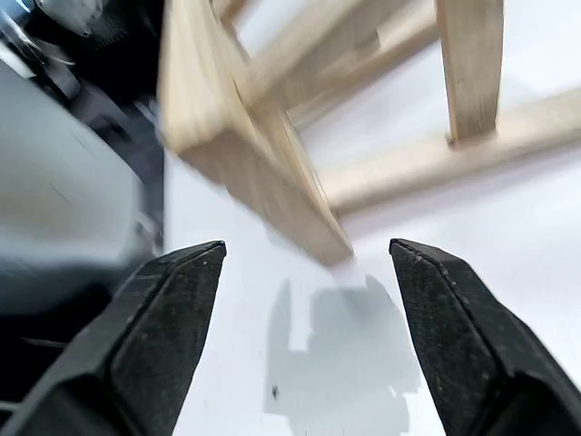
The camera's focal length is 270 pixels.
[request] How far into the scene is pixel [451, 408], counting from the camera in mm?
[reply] Measured from the camera, pixel [451, 408] is 63mm away.
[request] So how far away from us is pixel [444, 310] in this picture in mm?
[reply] Looking through the camera, pixel [444, 310] is about 66mm away.
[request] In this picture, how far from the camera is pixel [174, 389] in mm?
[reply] From the viewpoint of this photo, pixel [174, 389] is 67mm away.
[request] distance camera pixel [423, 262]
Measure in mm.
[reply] Pixel [423, 262] is at a depth of 77mm.
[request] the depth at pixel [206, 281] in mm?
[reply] The distance from the camera to pixel [206, 281] comes out to 87mm.
